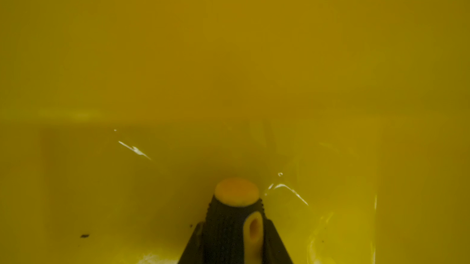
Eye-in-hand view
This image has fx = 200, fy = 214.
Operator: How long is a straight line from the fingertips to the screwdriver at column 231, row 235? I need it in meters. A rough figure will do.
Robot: 0.02 meters
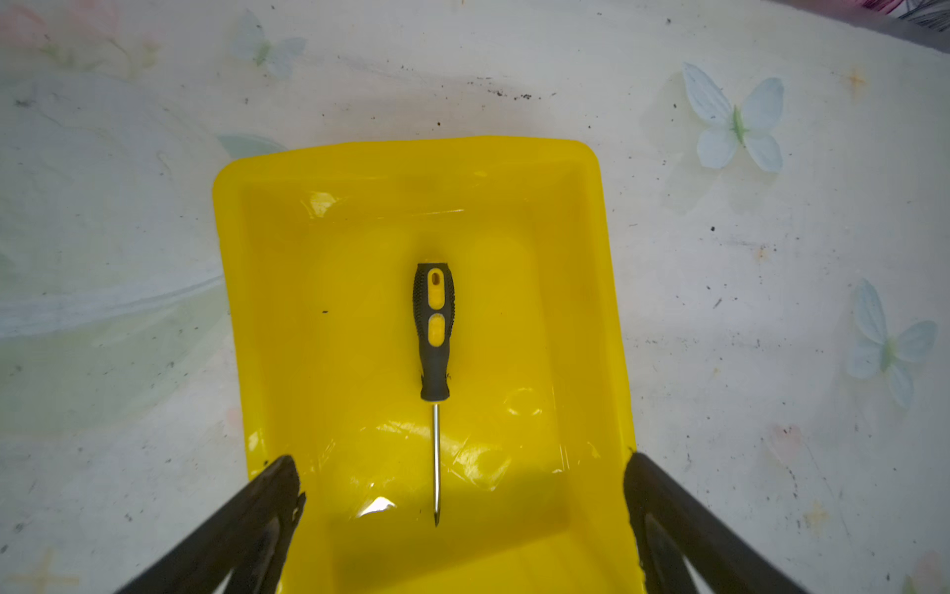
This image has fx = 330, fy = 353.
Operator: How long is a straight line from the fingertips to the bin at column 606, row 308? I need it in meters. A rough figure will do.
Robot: 0.11 meters
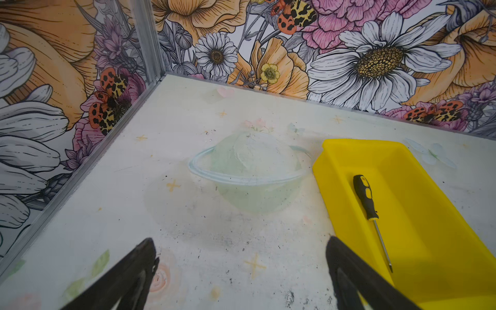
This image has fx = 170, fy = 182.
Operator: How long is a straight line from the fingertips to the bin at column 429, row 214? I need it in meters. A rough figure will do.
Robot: 0.39 meters
